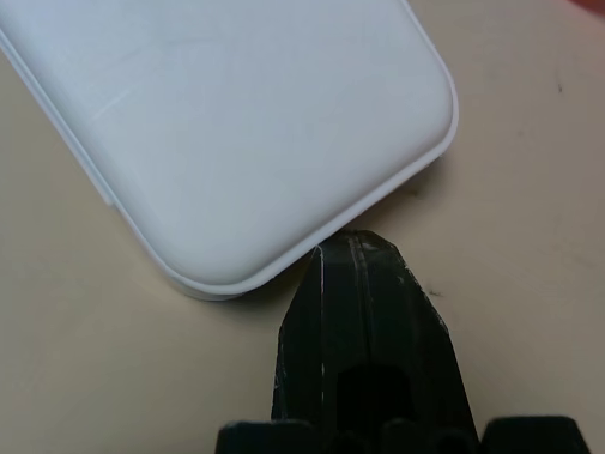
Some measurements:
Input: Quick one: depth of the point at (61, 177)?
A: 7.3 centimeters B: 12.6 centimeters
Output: B
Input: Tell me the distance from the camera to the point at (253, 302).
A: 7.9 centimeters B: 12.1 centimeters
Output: B
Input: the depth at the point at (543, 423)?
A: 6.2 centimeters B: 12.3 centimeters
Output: A
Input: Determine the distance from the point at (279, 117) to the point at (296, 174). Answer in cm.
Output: 1.4 centimeters.
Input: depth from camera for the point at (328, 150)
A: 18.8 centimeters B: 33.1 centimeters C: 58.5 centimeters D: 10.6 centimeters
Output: D
